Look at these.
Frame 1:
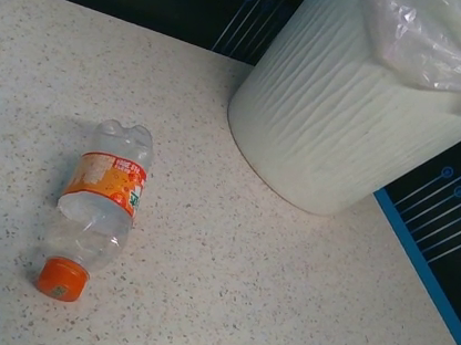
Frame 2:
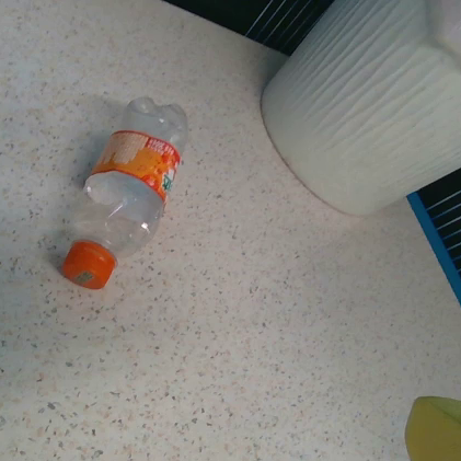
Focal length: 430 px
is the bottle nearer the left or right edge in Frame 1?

Left

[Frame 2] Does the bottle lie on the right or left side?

Left

